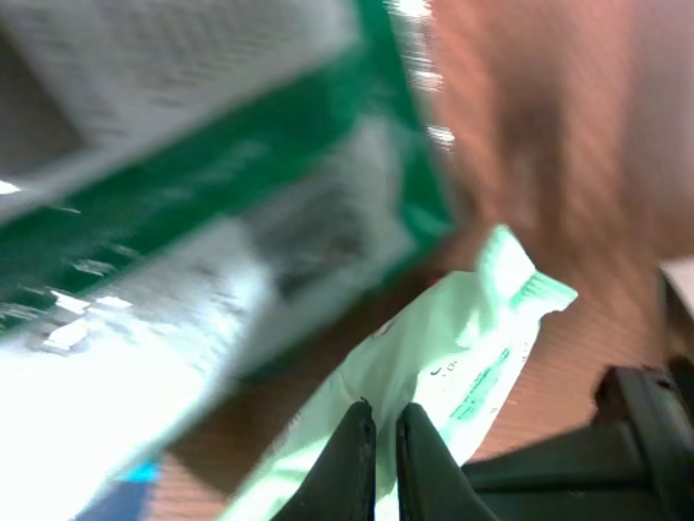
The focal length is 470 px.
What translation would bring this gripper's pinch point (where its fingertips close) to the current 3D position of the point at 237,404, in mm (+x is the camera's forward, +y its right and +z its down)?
(68, -44, 15)

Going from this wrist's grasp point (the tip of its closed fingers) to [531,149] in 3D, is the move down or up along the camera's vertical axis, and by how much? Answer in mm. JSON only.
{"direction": "up", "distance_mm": 90}

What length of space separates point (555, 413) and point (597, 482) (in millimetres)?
177

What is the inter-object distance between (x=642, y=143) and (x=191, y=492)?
0.318 m

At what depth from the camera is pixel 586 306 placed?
0.945 ft

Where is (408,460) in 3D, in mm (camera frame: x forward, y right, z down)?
(71, 9, 30)

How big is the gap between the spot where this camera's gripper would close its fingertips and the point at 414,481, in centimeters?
3.1

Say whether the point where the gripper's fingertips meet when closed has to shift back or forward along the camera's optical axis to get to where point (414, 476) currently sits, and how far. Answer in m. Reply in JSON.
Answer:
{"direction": "back", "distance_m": 0.030}

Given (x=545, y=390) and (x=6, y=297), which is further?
(x=545, y=390)

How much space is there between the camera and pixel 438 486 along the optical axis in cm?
6.0

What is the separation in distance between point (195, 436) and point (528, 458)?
105mm

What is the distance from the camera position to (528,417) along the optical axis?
27.3 centimetres

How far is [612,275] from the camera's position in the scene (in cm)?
30.1

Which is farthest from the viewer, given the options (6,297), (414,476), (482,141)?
(482,141)

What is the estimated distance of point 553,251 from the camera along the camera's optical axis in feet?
0.840

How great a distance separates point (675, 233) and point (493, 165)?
0.758ft

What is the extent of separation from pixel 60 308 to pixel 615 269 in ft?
1.017

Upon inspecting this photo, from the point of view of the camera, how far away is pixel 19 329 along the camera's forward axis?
0.387 feet

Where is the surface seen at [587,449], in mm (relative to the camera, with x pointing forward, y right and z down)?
(137, 74, 58)

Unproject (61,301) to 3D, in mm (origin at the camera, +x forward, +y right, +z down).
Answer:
(123, -71, 10)

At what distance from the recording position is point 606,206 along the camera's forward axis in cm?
28.1

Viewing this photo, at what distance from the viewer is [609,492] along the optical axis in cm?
12.7

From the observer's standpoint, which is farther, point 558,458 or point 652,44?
point 652,44

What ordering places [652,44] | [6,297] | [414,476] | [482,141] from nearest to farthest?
[414,476] → [6,297] → [482,141] → [652,44]

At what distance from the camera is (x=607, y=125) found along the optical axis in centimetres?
26.4

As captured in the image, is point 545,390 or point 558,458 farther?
point 545,390

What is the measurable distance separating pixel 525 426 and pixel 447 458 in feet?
0.773
